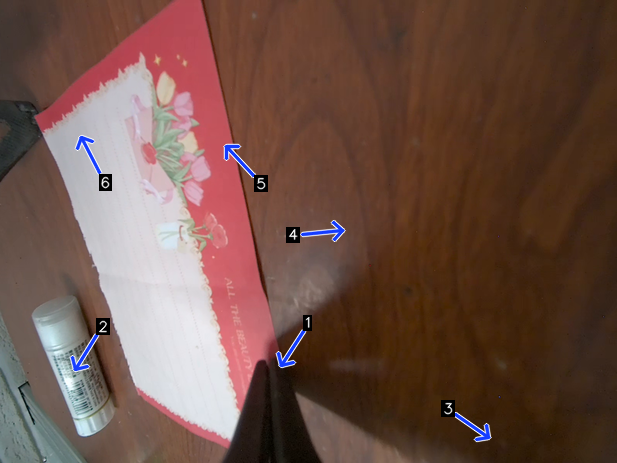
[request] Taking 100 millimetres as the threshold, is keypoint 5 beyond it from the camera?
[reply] Nope
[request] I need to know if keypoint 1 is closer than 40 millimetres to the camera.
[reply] Nope
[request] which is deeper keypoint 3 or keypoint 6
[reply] keypoint 6
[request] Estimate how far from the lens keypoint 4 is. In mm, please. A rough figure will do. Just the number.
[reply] 72
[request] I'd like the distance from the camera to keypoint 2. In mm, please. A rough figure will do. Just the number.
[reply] 162
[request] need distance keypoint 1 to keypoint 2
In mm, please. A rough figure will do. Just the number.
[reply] 178
